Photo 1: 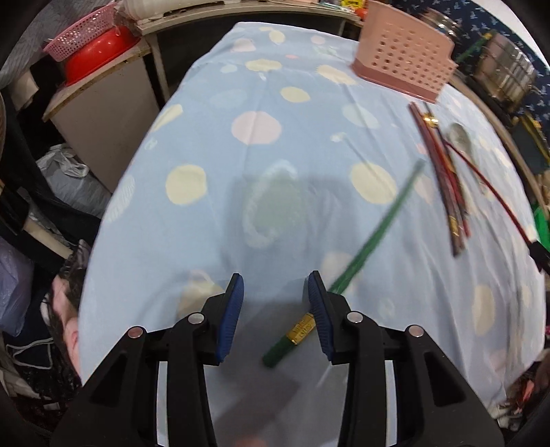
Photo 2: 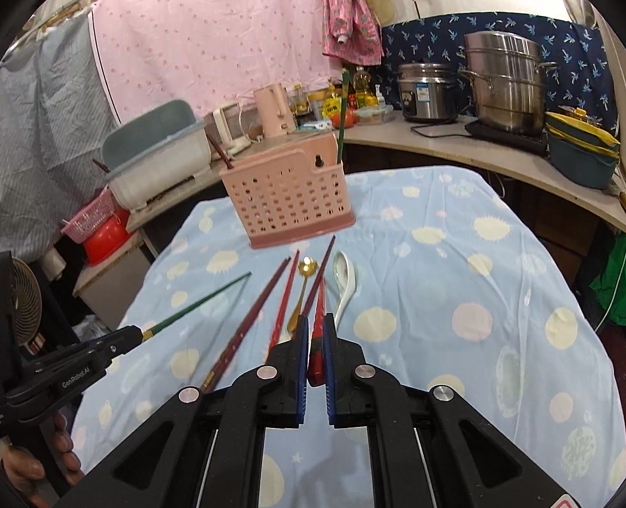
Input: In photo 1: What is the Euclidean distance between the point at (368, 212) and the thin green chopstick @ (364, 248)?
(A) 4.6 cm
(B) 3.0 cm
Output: B
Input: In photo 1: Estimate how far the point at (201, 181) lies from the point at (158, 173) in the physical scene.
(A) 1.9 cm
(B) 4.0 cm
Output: B
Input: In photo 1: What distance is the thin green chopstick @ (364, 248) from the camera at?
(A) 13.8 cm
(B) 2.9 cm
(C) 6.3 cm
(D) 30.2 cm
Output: A
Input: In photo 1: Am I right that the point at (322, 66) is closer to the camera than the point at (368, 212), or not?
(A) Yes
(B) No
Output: B
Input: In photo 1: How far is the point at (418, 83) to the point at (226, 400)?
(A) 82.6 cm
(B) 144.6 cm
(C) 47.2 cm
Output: C
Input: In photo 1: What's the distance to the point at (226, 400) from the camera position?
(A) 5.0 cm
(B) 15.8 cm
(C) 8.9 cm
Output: C
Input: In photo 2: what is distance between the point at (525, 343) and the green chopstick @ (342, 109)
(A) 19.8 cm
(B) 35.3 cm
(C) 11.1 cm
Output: B
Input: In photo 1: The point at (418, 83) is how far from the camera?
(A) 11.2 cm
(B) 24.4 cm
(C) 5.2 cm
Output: B
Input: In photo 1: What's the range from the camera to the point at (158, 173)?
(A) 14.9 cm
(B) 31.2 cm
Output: A
